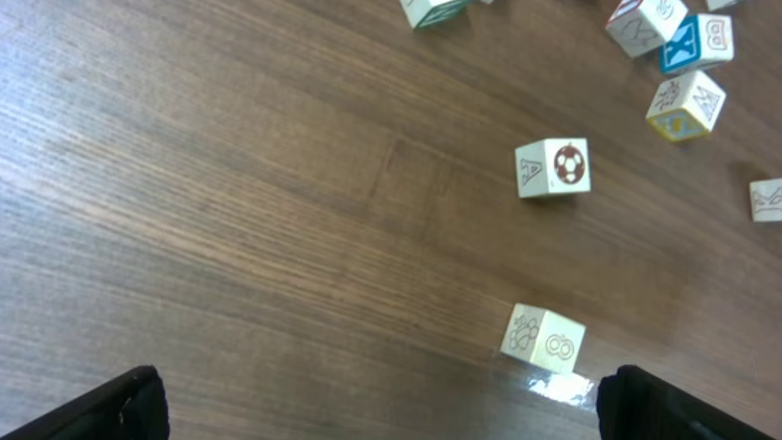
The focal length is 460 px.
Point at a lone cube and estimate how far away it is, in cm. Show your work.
Location: (546, 336)
Endpoints: (508, 327), (578, 350)
Size in pixels = sqrt((578 - 508)^2 + (350 - 327)^2) = 74 px
Actual size ≈ 3.9 cm
Distance = focal length * actual size / size in pixels = 460 * 3.9 / 74 = 24.2 cm
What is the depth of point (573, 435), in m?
0.288
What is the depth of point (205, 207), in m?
0.222
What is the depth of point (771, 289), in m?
0.355
